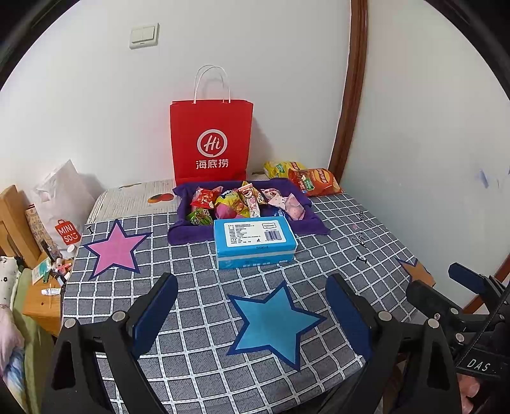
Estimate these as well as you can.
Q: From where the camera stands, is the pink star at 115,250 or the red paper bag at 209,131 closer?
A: Depth-wise, of the pink star at 115,250 and the red paper bag at 209,131, the nearer is the pink star.
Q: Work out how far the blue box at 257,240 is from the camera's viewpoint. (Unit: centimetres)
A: The distance from the camera to the blue box at 257,240 is 36.5 centimetres.
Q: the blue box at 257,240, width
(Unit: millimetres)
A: A gripper closing on the blue box at 257,240 needs an opening of about 98 millimetres.
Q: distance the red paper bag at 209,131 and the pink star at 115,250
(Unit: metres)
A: The straight-line distance between the red paper bag at 209,131 and the pink star at 115,250 is 0.383 metres.
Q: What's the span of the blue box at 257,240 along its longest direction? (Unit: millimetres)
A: A ruler laid along the blue box at 257,240 would read about 155 millimetres.
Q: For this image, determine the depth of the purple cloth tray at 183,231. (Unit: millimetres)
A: Relative to the camera, the purple cloth tray at 183,231 sits at a depth of 402 millimetres.
